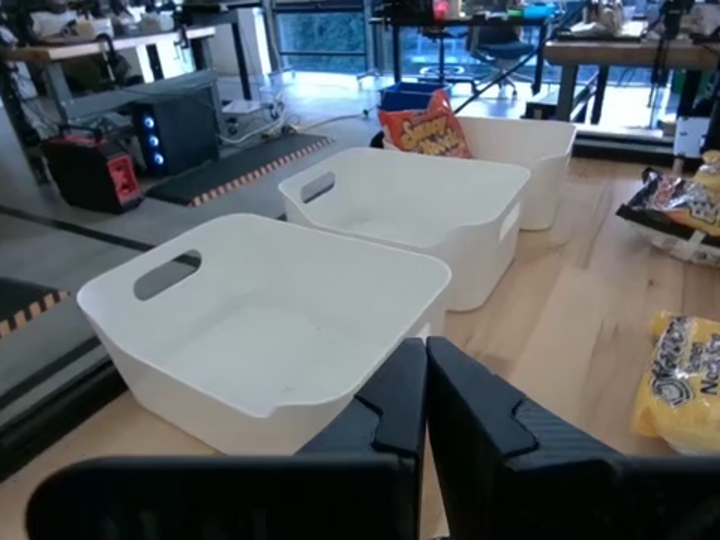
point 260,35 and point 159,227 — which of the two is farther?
point 260,35

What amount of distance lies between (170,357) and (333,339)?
4.50 inches

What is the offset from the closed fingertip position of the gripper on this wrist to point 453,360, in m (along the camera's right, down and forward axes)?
(0.003, -0.003, -0.019)

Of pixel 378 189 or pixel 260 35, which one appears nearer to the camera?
pixel 378 189

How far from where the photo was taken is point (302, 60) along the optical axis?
4.95m

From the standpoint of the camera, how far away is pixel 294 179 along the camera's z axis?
46.2 centimetres

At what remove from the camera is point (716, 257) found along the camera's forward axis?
15.99 inches

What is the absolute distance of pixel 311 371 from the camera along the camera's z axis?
329mm

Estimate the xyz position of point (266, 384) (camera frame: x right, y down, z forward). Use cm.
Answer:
(-6.1, 7.5, 32.0)

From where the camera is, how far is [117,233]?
2560mm

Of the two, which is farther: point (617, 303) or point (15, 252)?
point (15, 252)

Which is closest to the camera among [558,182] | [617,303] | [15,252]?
[617,303]

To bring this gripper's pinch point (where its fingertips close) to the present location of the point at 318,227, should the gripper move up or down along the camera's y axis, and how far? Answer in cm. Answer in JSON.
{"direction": "up", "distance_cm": 5.5}

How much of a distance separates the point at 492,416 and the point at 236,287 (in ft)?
1.10

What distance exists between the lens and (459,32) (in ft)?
13.94

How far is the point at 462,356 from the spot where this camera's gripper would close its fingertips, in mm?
18

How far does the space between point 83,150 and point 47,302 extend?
1.04 m

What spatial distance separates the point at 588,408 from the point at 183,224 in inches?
100.81

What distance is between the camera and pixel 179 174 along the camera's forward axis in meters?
3.16

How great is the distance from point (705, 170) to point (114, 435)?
0.62 metres

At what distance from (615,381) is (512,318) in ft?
0.29

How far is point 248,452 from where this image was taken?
0.830 ft

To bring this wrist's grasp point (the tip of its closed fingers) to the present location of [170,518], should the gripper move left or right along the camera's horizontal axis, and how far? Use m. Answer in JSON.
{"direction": "left", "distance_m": 0.028}

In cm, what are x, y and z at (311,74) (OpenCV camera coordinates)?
(-50.5, -204.2, 510.5)

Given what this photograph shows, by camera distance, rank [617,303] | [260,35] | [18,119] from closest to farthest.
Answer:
[617,303]
[18,119]
[260,35]

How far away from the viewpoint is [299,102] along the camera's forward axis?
4504mm

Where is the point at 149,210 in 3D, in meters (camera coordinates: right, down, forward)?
(-1.196, -0.336, 2.801)
